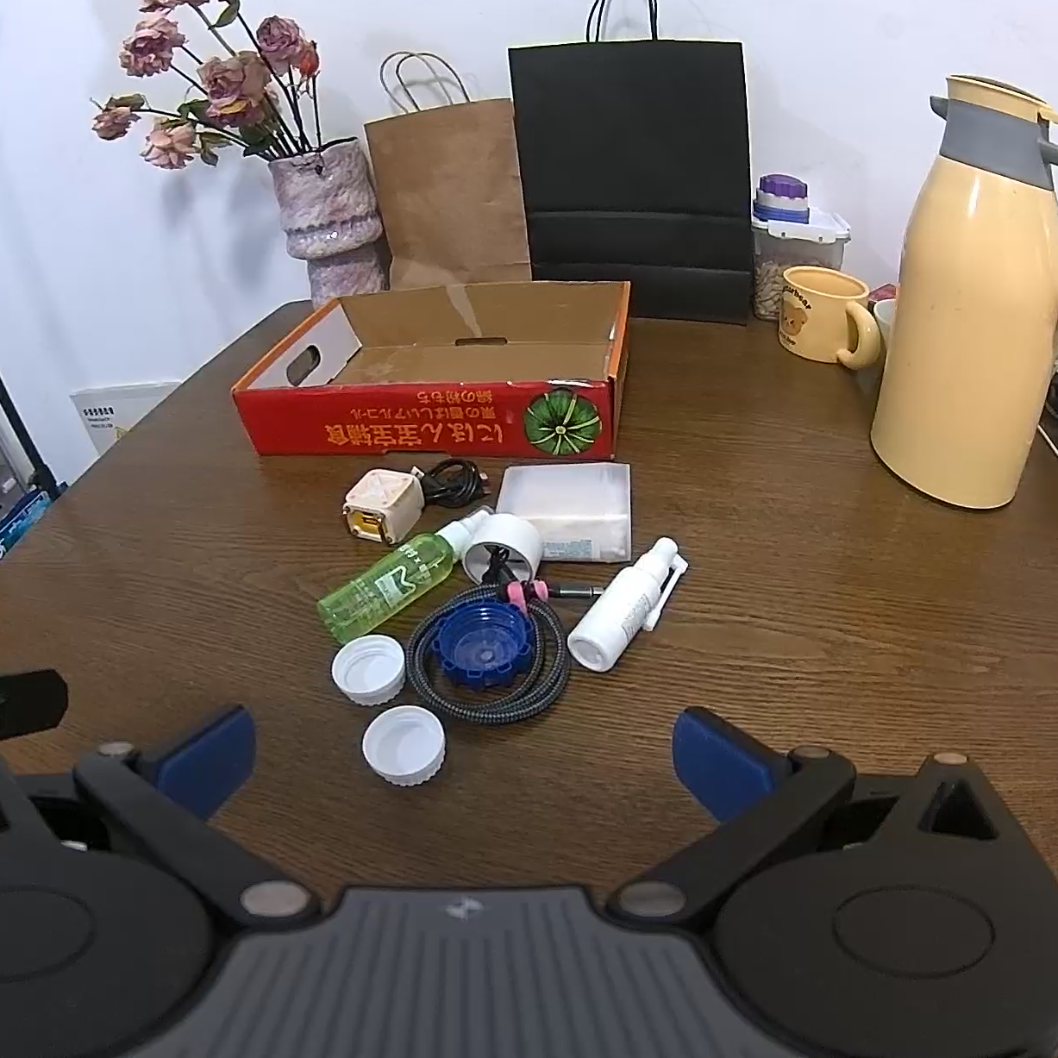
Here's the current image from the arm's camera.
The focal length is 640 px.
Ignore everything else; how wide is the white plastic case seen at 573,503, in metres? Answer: About 0.080m
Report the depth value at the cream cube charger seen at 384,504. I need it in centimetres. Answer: About 43.0cm
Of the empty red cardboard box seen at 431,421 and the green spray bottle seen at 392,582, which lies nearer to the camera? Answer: The green spray bottle
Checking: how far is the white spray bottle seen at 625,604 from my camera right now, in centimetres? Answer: About 34.1cm
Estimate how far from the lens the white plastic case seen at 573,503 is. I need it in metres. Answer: About 0.387m
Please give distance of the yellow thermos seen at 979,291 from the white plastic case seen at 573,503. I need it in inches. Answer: About 12.4in
